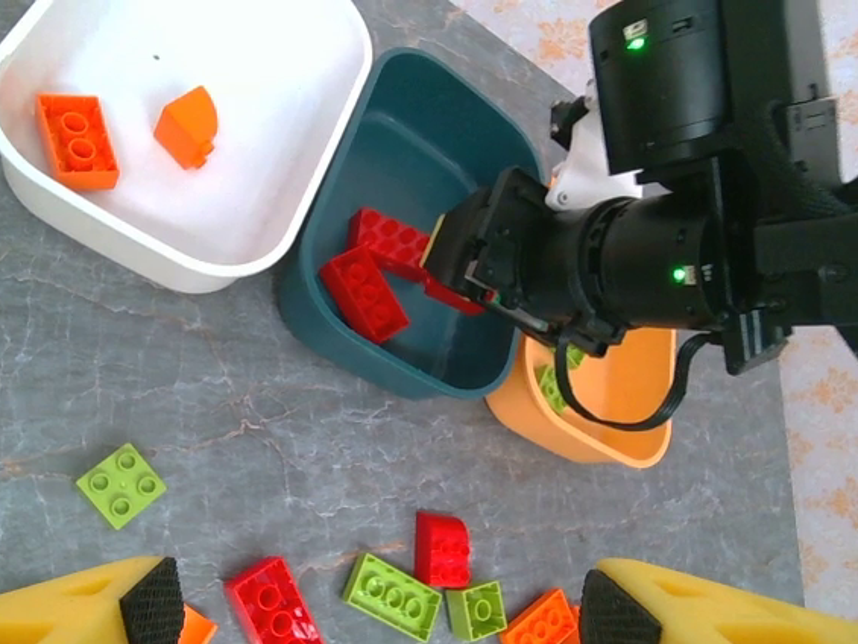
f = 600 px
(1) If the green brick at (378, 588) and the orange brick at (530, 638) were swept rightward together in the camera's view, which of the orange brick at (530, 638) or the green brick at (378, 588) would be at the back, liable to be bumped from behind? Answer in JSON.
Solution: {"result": "the green brick"}
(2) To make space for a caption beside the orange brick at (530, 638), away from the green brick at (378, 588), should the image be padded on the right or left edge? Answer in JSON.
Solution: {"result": "right"}
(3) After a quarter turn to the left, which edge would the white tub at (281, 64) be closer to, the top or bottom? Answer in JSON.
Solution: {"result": "bottom"}
